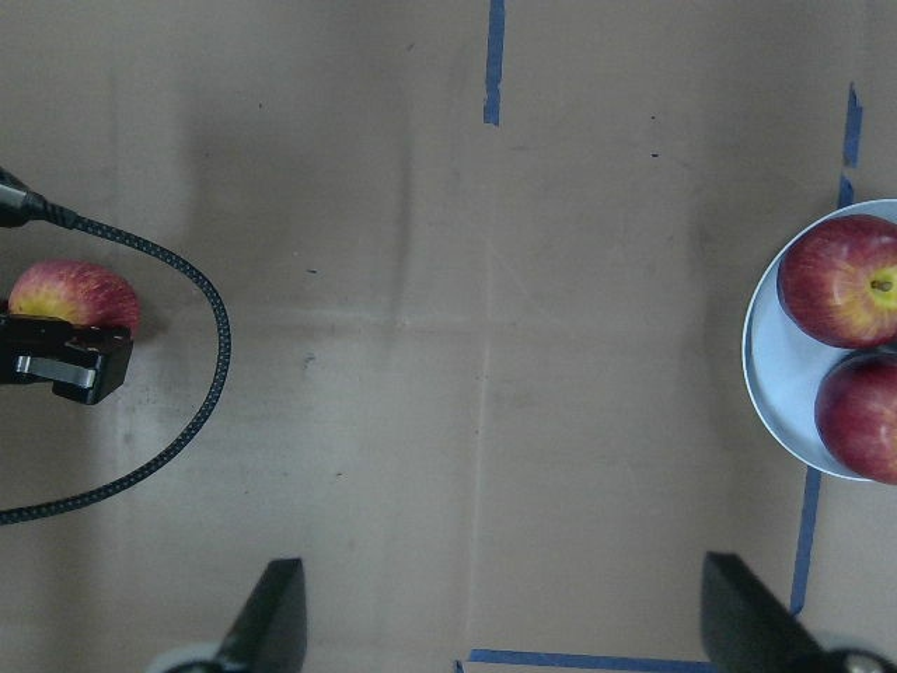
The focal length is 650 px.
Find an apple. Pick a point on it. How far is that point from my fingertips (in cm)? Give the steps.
Where the fingertips would meet: pixel (499, 572), depth: about 16.0 cm
Apple: pixel (836, 279), depth: about 36.4 cm
Forward = object depth - fingertip depth = 36.4 - 16.0 = 20.4 cm
Right of the fingertips: about 20.4 cm
Down from the fingertips: about -9.1 cm
Distance = sqrt(forward^2 + right^2 + down^2) = sqrt(20.4^2 + 20.4^2 + (-9.1)^2) = 30.3 cm
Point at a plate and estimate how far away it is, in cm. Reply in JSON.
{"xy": [786, 363], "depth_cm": 43.0}
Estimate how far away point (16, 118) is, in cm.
43.3
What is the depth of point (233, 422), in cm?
45.3
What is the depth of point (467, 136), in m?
0.429
